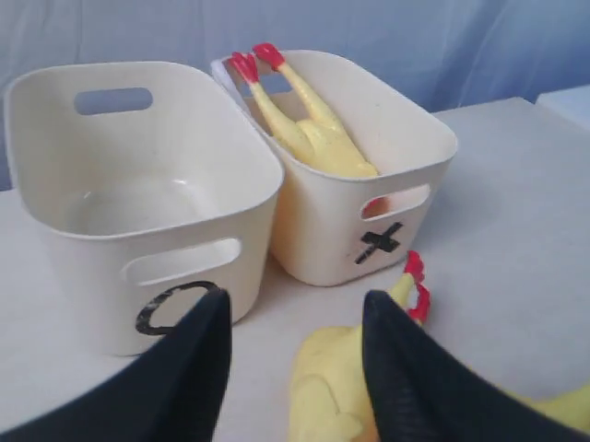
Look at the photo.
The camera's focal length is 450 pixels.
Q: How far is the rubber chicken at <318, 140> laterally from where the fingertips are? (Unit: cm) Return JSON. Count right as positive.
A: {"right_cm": 2.5}
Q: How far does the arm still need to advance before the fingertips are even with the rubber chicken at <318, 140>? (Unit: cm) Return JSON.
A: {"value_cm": 37.9}
